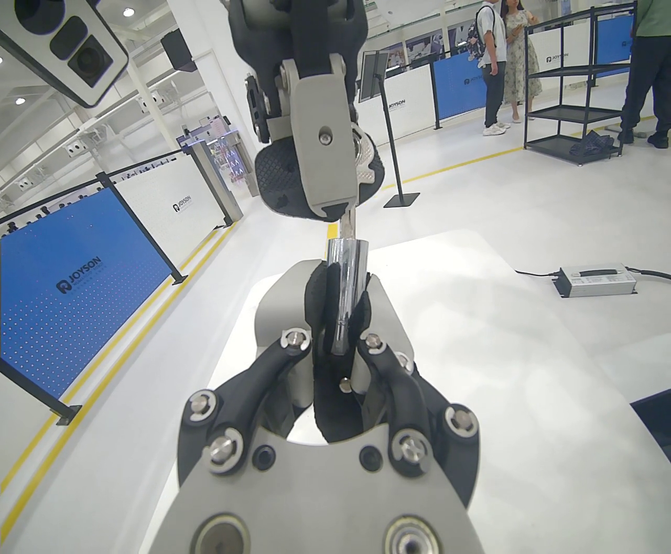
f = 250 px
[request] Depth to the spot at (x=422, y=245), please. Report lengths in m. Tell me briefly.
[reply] 0.61 meters or so.
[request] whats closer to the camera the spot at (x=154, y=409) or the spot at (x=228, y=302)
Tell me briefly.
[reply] The closer one is the spot at (x=154, y=409).
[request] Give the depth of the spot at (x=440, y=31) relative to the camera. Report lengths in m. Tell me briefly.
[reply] 4.26 meters or so.
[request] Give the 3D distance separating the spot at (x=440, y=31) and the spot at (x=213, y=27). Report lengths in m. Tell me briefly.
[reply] Roughly 3.97 meters in a straight line.
